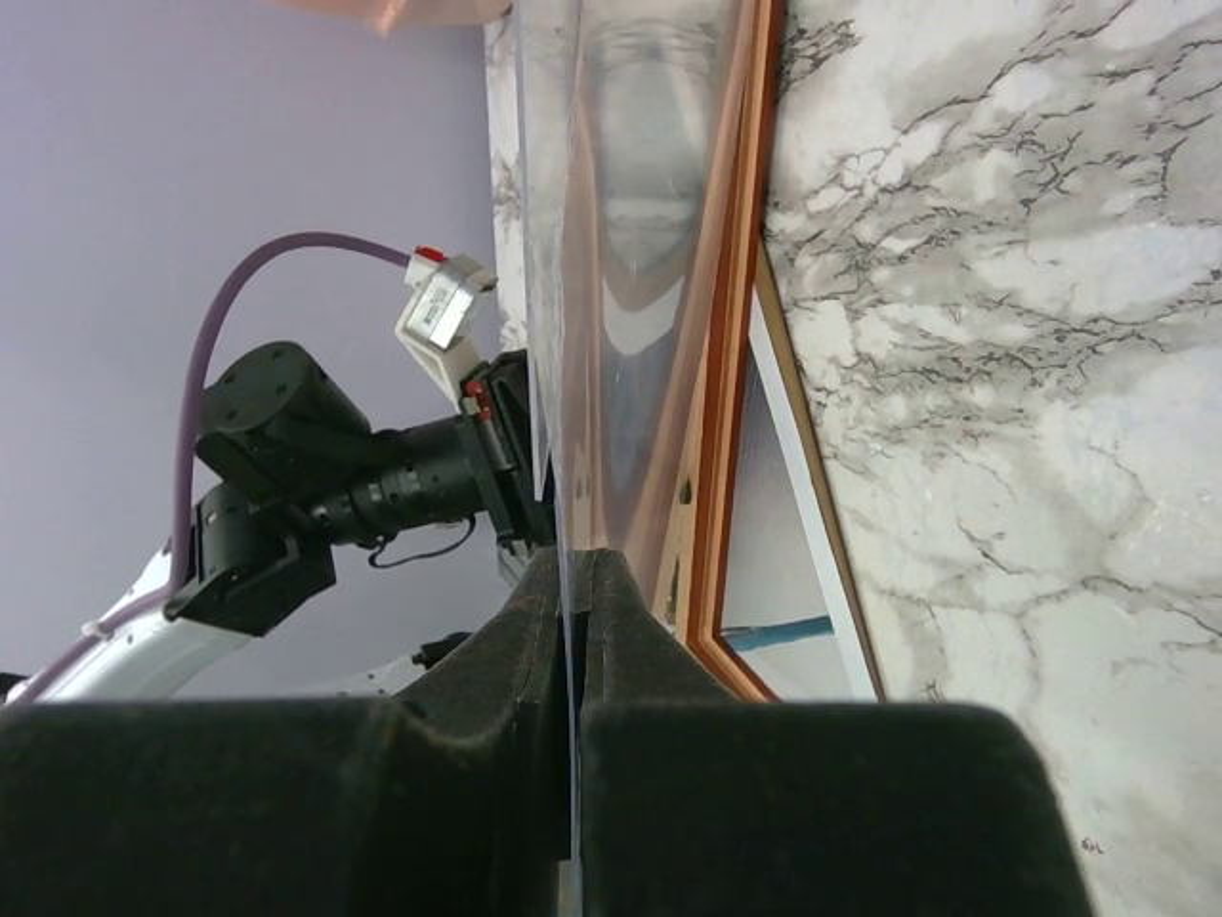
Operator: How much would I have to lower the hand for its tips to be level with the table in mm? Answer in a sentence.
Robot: The tool tip's height over the table is 172 mm.
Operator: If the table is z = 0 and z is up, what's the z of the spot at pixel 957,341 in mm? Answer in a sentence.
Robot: Measured up from the table, the spot at pixel 957,341 is at 0 mm.
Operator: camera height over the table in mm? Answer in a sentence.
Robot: The lens's height over the table is 221 mm.
